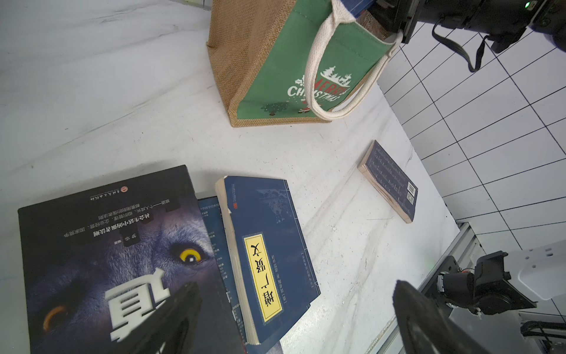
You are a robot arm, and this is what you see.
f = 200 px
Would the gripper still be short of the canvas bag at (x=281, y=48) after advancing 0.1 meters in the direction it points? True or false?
True.
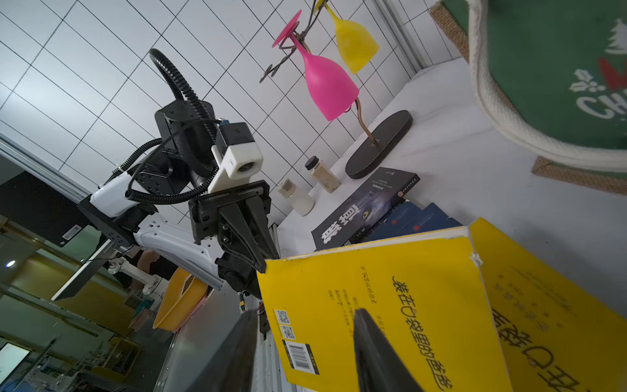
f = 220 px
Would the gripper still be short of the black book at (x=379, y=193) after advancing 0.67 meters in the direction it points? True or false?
False.
